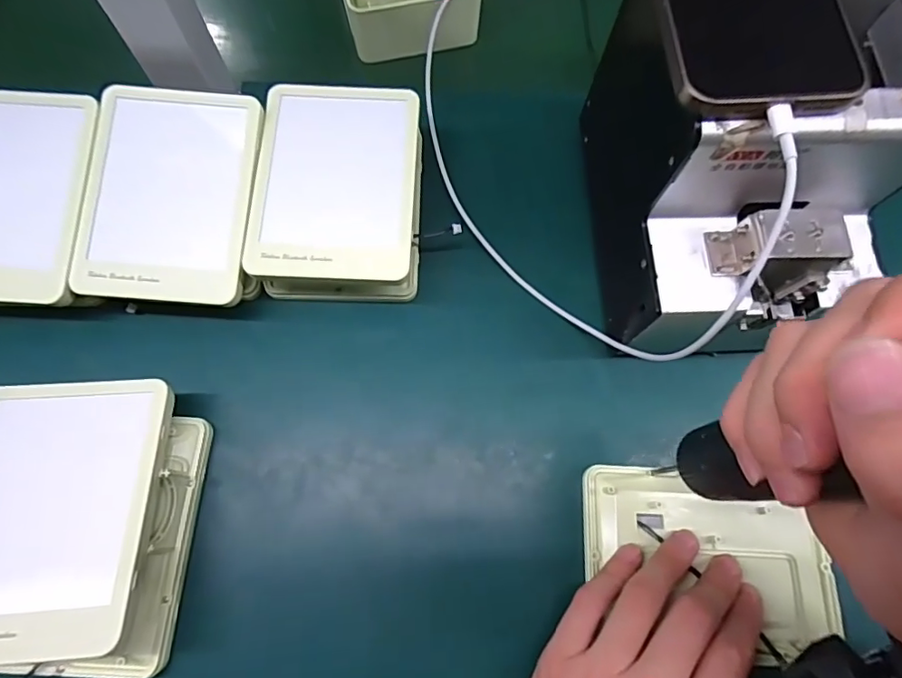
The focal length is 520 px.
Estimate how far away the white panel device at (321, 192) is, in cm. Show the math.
Endpoints: (331, 86), (331, 300)
Physical size ≈ 14.2 cm
Size in the image = 300 - 86 = 214 px
Depth = focal length × physical size / size in the image = 520 × 14.2 / 214 = 34.5 cm
